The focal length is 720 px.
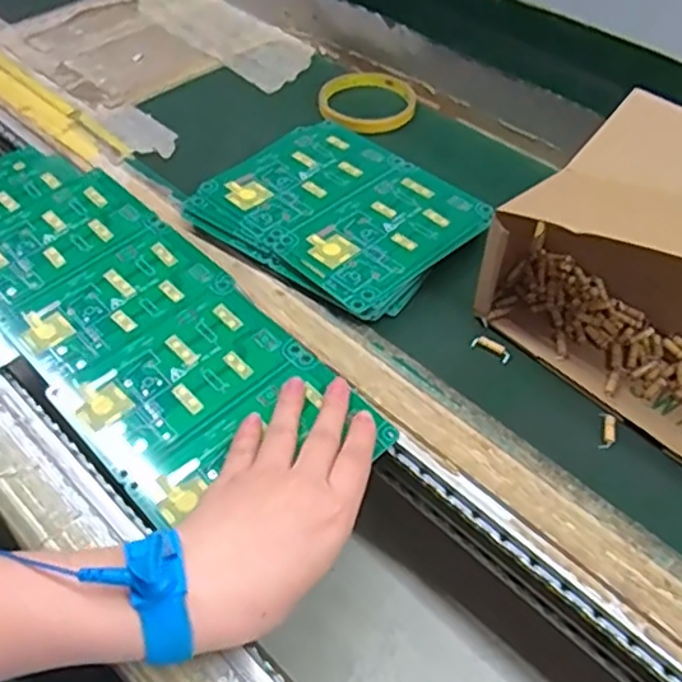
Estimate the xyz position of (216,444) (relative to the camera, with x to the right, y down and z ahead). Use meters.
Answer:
(-0.072, 0.059, 0.413)

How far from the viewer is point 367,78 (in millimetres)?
651

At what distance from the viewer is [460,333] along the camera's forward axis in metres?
0.46

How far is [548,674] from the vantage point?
0.44 m

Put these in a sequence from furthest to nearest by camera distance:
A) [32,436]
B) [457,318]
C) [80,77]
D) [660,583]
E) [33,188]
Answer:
[80,77] → [33,188] → [457,318] → [32,436] → [660,583]

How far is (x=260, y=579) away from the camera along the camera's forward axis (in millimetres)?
324

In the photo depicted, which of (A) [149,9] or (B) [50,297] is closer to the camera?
(B) [50,297]

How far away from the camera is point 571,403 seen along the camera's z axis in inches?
16.70

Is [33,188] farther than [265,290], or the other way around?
[33,188]

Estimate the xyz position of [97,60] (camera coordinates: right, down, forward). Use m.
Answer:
(-0.233, -0.268, 0.693)

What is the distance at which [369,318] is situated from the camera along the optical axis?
454 mm

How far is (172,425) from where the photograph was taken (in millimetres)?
421

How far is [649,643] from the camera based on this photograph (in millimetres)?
344

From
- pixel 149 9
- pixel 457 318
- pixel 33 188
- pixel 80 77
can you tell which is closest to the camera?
pixel 457 318

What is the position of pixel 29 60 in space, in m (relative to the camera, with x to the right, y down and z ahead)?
(-0.298, -0.269, 0.695)

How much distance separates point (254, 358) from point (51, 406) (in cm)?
12.5

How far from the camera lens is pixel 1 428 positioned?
0.42m

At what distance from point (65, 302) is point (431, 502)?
271mm

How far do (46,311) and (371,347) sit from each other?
0.21 m

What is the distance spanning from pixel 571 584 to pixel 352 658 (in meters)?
0.15

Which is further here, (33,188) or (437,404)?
(33,188)

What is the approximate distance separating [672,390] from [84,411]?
0.35 meters

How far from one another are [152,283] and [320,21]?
34.1cm
